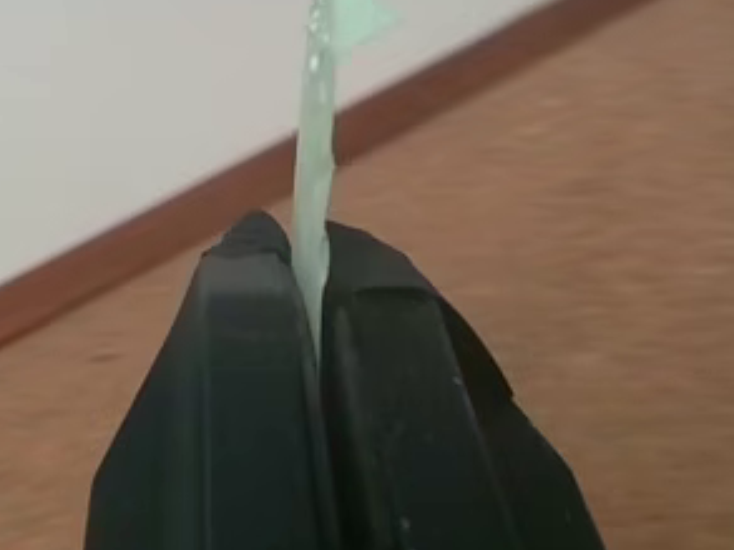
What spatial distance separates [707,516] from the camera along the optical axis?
0.608 feet

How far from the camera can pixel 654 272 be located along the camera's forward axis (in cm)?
22.6

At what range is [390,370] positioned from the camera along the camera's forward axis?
2.78 inches

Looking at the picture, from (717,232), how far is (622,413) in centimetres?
5.6

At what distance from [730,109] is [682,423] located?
0.100 meters

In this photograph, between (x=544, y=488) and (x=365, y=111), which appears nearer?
(x=544, y=488)

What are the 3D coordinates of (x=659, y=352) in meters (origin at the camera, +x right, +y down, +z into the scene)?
(0.057, 0.015, 0.210)

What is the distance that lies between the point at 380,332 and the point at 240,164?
0.194m

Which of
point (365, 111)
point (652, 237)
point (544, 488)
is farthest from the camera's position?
point (365, 111)

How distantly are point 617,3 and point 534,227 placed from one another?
0.099 meters

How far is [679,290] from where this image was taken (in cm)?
22.2

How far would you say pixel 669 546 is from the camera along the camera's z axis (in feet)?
0.596

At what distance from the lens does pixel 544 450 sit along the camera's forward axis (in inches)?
2.83

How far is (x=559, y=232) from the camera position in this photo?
0.237 m

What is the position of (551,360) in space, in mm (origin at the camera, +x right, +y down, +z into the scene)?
(36, 17, 211)

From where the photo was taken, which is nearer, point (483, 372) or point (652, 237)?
point (483, 372)

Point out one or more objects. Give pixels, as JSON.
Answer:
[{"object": "green note", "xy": [315, 94]}]

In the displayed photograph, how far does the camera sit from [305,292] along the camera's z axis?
0.080m
